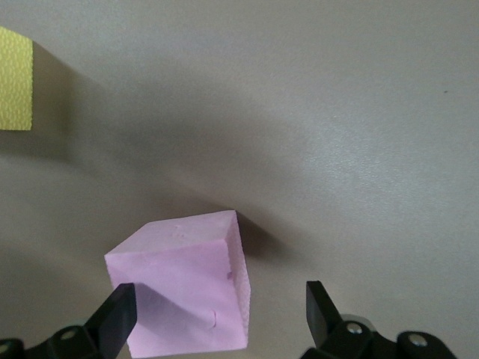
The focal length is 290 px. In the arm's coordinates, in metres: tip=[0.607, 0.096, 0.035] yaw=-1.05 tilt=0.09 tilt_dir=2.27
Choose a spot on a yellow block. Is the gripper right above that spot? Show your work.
Yellow block: pixel (14, 78)
Spot straight below the gripper: (222, 286)
Error right in the image ~ -0.132 m
Error up in the image ~ 0.123 m
Image right, in the arm's axes = (cos(yaw), sin(yaw)) = (cos(-1.05), sin(-1.05)) = (0.498, -0.867)
Image up, in the arm's axes = (-sin(yaw), cos(yaw)) = (0.867, 0.498)
Move = error right * image right + error up * image up = -0.132 * (0.498, -0.867) + 0.123 * (0.867, 0.498) = (0.041, 0.176) m
Goal = tip + move = (0.607, 0.096) + (0.041, 0.176) = (0.648, 0.272) m
Distance to move = sqrt(0.041**2 + 0.176**2) = 0.181 m
Lined up (within 0.02 m)? 0.181 >= 0.02, so no
